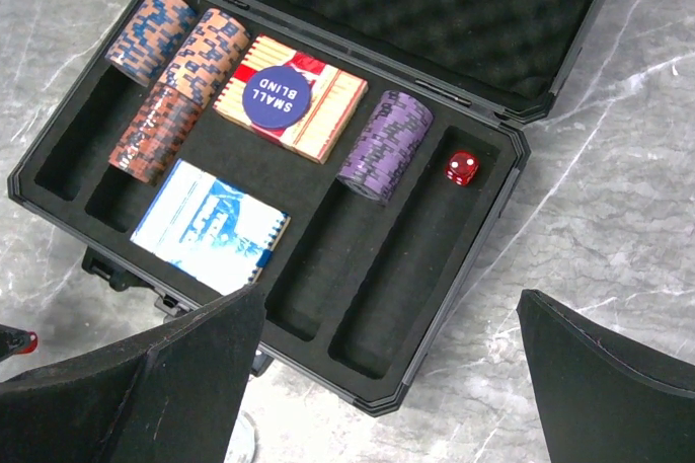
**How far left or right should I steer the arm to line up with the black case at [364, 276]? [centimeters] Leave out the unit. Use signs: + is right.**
-2.2

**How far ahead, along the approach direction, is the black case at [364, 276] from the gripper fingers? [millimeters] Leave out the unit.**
84

